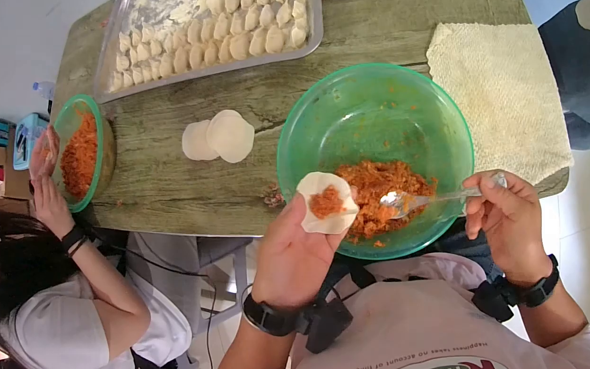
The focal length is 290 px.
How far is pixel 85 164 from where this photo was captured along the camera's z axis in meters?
0.486

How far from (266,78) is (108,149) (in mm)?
343

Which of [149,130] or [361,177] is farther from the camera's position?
[149,130]

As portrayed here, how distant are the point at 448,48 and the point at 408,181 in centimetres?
21.8

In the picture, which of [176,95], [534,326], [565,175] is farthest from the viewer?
[176,95]

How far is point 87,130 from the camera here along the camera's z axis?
50.4 cm

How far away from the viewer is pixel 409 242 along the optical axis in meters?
0.317

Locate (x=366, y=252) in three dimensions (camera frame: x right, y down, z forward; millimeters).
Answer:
(81, 81, 327)

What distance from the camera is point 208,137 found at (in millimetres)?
457

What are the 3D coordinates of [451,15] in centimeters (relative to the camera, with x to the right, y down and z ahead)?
(25.3, -27.4, 36.7)

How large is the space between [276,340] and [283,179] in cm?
19.4

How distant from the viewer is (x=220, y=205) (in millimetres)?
457

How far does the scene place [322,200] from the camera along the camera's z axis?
30.6cm

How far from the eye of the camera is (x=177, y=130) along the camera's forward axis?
482mm

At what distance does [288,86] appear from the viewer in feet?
1.422

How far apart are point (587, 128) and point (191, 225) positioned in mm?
1022

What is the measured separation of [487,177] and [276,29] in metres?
0.377

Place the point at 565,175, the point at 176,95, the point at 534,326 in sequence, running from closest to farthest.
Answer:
the point at 534,326
the point at 565,175
the point at 176,95

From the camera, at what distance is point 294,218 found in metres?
0.278

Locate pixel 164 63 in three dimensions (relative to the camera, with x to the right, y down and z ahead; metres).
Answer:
(-0.249, -0.207, 0.463)

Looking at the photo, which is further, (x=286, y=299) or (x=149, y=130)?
(x=149, y=130)

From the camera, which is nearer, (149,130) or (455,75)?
(455,75)

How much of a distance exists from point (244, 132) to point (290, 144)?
0.112 m
